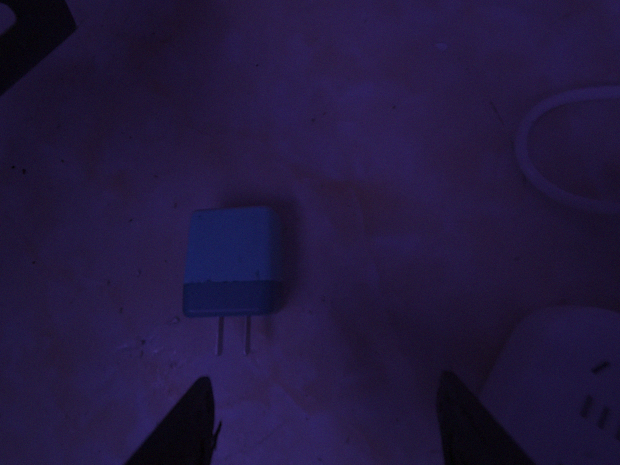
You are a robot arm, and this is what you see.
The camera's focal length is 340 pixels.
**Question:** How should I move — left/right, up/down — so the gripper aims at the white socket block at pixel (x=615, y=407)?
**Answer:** right: 10.8 cm, then down: 2.9 cm

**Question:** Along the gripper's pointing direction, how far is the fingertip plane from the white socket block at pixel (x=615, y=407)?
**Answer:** 1.5 cm

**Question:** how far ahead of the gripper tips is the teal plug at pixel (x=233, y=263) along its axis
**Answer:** 6.1 cm

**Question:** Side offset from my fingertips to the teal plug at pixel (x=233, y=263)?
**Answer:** left: 3.7 cm

